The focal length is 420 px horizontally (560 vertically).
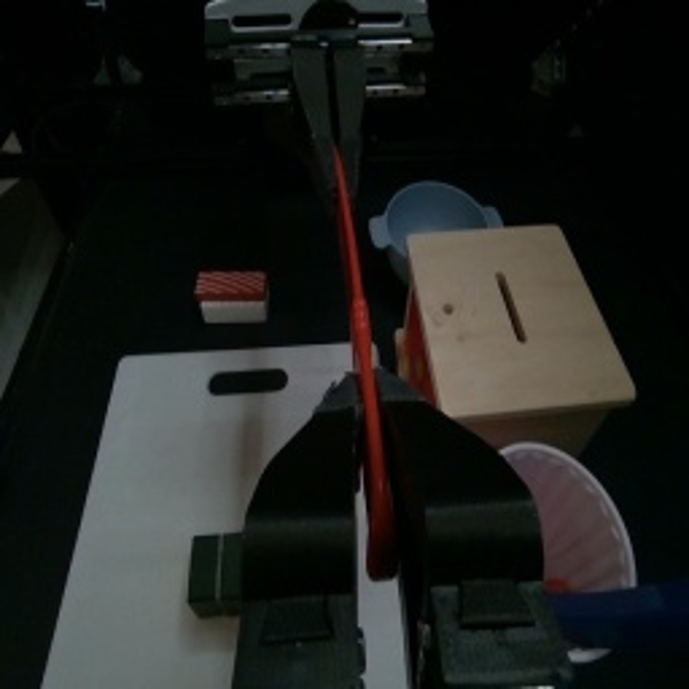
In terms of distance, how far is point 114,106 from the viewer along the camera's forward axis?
0.62 m

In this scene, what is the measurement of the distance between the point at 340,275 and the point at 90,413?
0.28m

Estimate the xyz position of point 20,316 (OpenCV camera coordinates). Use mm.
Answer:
(-363, -24, 461)

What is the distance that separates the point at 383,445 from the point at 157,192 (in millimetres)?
555

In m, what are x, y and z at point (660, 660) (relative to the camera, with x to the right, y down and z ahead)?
(0.238, 0.179, 0.317)

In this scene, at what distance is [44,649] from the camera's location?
0.31m

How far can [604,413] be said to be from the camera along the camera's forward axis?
10.76 inches

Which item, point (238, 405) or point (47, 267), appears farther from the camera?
point (47, 267)

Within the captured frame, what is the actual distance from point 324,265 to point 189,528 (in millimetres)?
265

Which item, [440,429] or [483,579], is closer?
[483,579]

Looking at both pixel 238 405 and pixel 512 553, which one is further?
pixel 238 405

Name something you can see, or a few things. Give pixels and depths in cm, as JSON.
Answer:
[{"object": "white board", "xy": [162, 480], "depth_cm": 37.3}]

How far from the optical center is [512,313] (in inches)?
12.06

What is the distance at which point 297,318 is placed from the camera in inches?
18.33

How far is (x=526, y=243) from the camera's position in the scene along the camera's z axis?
33.4 centimetres

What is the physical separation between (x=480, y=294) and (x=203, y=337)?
28.9 centimetres

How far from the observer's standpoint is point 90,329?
448mm

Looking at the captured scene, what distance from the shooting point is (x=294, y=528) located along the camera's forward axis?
0.07 m
